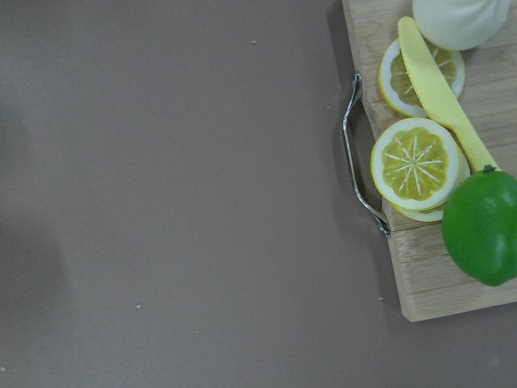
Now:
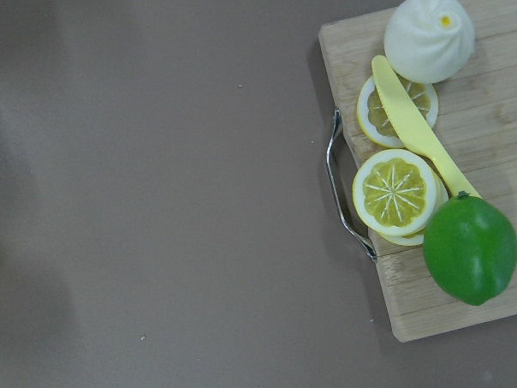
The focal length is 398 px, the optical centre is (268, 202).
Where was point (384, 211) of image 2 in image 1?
[403, 183]
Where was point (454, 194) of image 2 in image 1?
[478, 169]
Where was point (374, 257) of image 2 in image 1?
[387, 232]
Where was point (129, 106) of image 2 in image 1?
[134, 58]
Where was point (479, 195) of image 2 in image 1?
[504, 172]
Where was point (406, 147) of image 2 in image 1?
[429, 117]
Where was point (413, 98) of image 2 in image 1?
[440, 65]
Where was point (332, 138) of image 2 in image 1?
[351, 103]
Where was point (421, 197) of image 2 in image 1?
[443, 170]
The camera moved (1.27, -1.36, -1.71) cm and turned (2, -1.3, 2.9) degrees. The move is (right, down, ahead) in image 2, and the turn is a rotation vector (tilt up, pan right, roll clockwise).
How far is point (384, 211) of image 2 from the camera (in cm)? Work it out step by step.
Same point in image 1: (403, 183)
Lens distortion: small
With the camera's turn undone = (403, 183) rotated by (-2, 1.3, -2.9) degrees = (412, 190)
Shift in x = 412 - 384 = 28 px
Pixels from centre = 412 - 268 = 144 px
Depth = (focal length · move right - pixels from centre · move ahead) / shift = (398 · 1.27 - 144 · (-1.71)) / 28 = (505.46 - (-246.24)) / 28 = 751.7 / 28 = 26.8 cm
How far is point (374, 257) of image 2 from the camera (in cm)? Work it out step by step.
Same point in image 1: (387, 232)
Lens distortion: small
With the camera's turn undone = (387, 232) rotated by (-2, 1.3, -2.9) degrees = (399, 240)
Shift in x = 399 - 374 = 25 px
Pixels from centre = 399 - 268 = 131 px
Depth = (focal length · move right - pixels from centre · move ahead) / shift = (398 · 1.27 - 131 · (-1.71)) / 25 = (505.46 - (-224.01)) / 25 = 729.47 / 25 = 29.2 cm
